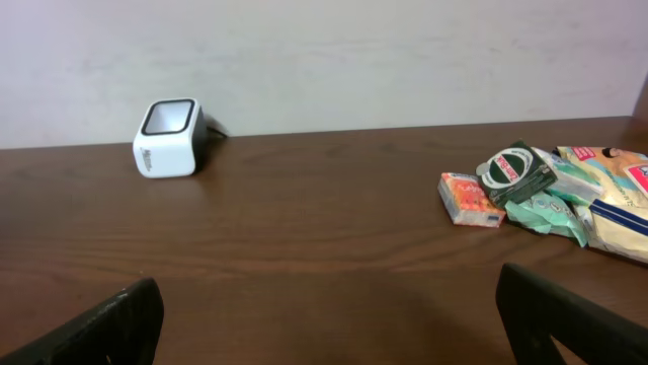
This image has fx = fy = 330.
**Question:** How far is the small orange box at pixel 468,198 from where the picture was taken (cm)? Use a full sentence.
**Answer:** The small orange box at pixel 468,198 appears at a camera distance of 36.3 cm.

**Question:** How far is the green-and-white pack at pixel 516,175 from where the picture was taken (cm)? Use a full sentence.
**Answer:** The green-and-white pack at pixel 516,175 appears at a camera distance of 34.2 cm.

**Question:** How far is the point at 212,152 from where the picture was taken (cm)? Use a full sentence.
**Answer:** The point at 212,152 appears at a camera distance of 56.7 cm.

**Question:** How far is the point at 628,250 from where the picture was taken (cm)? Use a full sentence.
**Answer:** The point at 628,250 appears at a camera distance of 29.0 cm.

